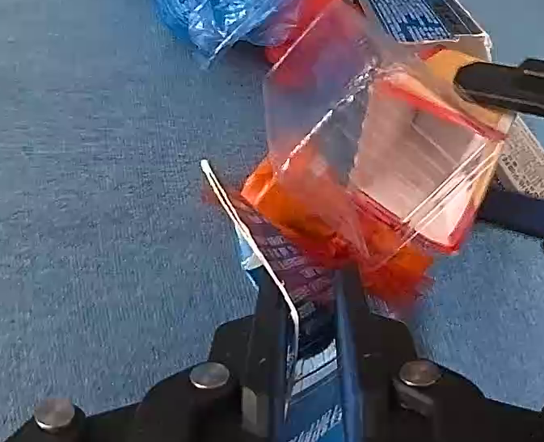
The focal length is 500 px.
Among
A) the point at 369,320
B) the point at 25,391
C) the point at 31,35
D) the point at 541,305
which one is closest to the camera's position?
the point at 369,320

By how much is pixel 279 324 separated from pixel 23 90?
0.135 meters

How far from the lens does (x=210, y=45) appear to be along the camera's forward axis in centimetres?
17.7

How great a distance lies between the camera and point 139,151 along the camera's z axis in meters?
0.176

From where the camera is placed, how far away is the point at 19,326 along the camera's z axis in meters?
0.134

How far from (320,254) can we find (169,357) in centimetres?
5.7

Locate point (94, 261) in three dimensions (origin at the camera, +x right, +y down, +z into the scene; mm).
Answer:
(-57, 14, 153)

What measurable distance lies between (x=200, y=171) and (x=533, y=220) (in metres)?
0.135

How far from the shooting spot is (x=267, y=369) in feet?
0.280

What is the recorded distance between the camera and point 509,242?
233 mm

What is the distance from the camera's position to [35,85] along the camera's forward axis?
0.555 feet

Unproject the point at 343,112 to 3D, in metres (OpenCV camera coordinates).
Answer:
(0.021, -0.031, 0.141)

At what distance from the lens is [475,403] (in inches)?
2.83

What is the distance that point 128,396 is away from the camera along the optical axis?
0.455 feet

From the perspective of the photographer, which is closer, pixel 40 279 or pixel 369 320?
pixel 369 320

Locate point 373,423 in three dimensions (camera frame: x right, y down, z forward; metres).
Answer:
(0.016, 0.033, 0.074)

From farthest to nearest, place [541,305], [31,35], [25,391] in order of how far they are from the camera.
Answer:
[541,305], [31,35], [25,391]

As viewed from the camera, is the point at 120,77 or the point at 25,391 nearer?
the point at 25,391

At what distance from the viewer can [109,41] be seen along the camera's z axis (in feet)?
0.628

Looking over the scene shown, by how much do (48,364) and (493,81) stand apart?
0.531ft

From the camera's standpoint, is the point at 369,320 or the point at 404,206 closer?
the point at 369,320

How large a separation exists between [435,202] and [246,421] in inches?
3.69

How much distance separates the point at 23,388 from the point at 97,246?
0.053 meters
